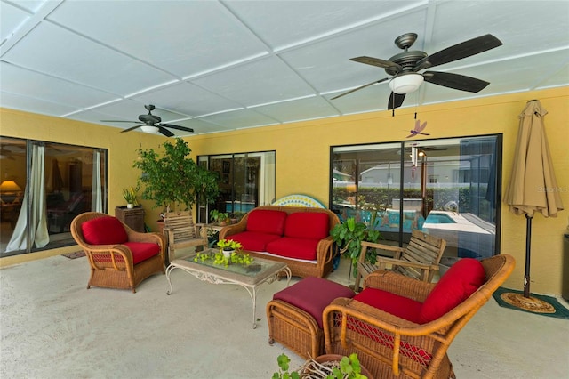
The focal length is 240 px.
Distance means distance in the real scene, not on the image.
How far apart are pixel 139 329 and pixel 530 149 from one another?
473 cm

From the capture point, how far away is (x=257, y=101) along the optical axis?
362 cm

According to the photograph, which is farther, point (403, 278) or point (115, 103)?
point (115, 103)

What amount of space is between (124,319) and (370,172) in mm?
4041

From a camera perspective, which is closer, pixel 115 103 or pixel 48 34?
pixel 48 34

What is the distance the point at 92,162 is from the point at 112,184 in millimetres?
588

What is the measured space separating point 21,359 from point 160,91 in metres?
3.05

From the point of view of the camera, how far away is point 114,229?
142 inches

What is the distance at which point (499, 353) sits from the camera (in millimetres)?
2041

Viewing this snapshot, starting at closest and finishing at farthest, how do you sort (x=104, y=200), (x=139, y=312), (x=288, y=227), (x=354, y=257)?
1. (x=139, y=312)
2. (x=354, y=257)
3. (x=288, y=227)
4. (x=104, y=200)

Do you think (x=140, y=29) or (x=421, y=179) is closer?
(x=140, y=29)

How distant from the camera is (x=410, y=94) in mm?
3250

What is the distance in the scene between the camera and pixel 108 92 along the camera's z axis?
3273mm

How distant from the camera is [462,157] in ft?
11.7

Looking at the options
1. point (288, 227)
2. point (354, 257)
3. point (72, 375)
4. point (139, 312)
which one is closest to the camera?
point (72, 375)

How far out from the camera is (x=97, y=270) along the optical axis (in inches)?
124

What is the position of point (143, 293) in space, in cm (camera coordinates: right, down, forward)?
(-183, 134, 306)

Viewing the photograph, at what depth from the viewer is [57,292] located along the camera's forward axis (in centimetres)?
305

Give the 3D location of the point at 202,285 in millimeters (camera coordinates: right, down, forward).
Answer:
(-1147, 1332, 3287)

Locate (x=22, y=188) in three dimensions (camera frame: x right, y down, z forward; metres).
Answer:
(-4.69, -0.02, 4.23)

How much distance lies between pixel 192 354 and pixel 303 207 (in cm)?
290

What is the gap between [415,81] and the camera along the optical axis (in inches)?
79.7

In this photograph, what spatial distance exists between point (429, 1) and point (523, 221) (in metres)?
3.22
